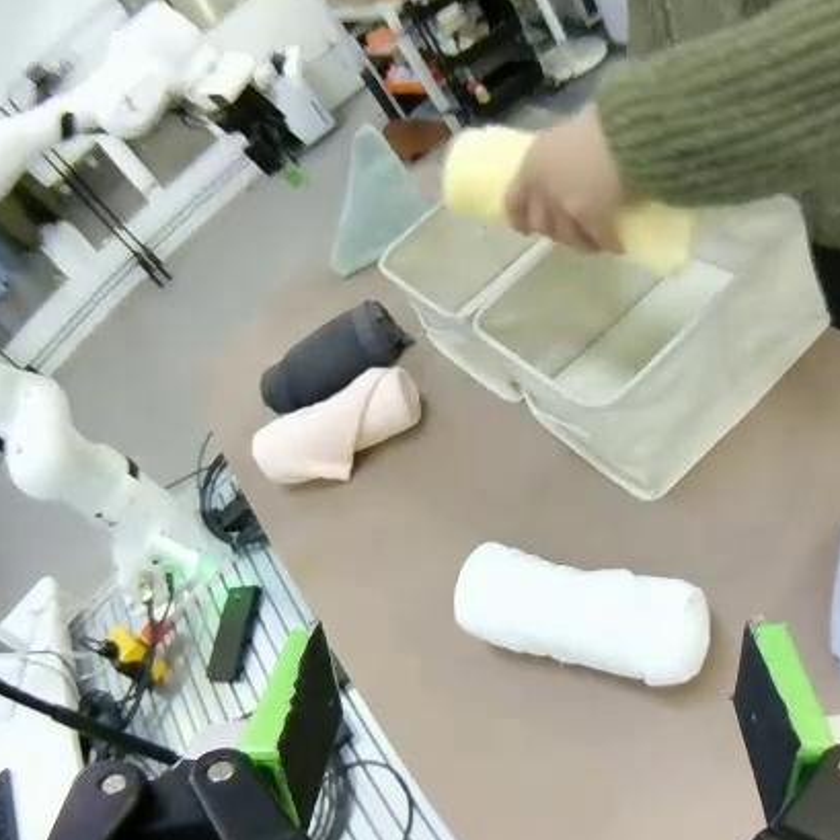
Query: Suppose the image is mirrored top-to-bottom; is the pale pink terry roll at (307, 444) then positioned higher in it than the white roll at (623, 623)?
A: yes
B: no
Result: B
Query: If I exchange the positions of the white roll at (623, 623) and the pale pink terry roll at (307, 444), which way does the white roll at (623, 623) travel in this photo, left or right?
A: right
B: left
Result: B
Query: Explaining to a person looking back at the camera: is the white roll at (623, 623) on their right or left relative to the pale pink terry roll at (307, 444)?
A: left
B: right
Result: A
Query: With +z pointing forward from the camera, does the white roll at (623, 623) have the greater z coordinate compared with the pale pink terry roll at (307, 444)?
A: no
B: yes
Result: A
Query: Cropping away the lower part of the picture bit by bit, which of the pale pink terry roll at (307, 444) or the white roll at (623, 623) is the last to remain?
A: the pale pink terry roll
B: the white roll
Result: A
